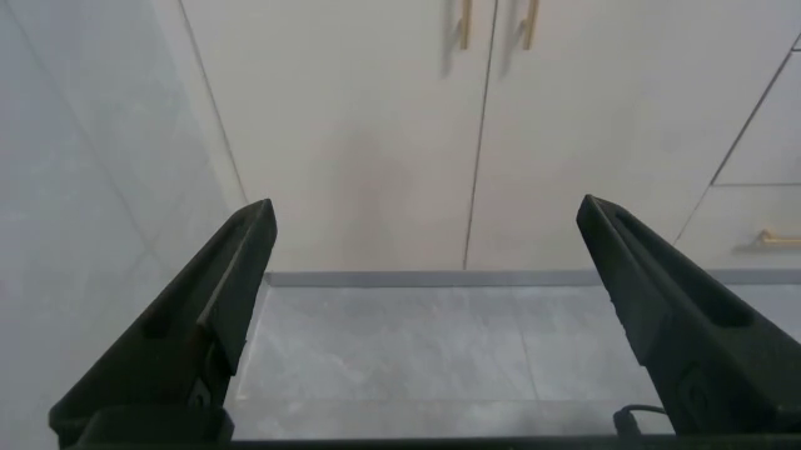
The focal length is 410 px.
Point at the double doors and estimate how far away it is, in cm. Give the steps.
Position in the image: (374, 138)
Opposite edges: (228, 135), (735, 135)
Apparent size = 735 − 228 = 507 px
Physical size ≈ 76.5 cm
Distance from the camera = focal length × physical size / apparent size = 410 × 76.5 / 507 = 61.9 cm
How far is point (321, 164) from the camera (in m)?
0.640
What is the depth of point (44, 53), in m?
0.352
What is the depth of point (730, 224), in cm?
73.3
